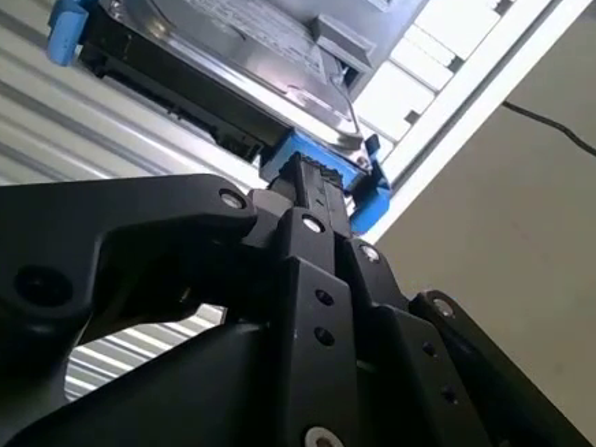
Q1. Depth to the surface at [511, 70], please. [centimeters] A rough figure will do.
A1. 33

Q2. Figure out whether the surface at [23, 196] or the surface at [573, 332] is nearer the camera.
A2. surface at [23, 196]

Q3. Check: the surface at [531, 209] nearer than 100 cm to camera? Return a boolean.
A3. false

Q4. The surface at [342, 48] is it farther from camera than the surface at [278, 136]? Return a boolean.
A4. true

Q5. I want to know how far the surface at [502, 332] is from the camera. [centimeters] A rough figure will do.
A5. 162

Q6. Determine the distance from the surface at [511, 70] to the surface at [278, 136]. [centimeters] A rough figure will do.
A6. 21

